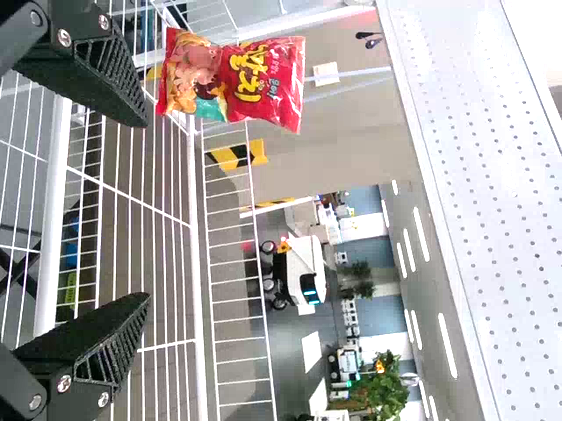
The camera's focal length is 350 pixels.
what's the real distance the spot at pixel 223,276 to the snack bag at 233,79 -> 28.4 inches
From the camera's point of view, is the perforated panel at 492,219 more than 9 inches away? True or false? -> true
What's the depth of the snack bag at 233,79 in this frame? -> 19.2 inches
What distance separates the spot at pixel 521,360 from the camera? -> 15.5 inches
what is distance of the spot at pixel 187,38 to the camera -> 20.1 inches
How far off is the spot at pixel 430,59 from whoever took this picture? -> 20.5 inches
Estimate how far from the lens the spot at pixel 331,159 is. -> 73.0 inches
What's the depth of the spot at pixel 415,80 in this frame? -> 20.3 inches
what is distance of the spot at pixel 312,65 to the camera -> 69.5 inches
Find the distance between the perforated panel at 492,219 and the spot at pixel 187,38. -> 19.5 inches
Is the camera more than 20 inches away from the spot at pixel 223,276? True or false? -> true
